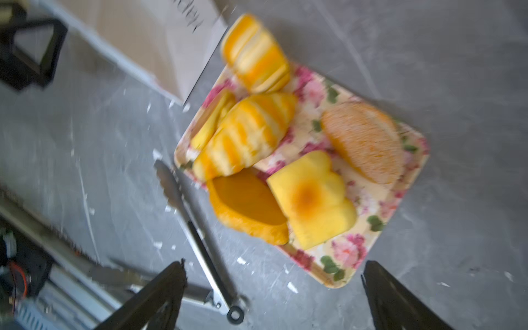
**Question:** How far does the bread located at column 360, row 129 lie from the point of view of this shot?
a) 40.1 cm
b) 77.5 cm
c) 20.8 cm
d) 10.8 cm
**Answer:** c

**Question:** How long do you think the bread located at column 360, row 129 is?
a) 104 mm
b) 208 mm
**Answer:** a

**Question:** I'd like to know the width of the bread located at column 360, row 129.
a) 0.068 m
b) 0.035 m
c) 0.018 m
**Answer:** a

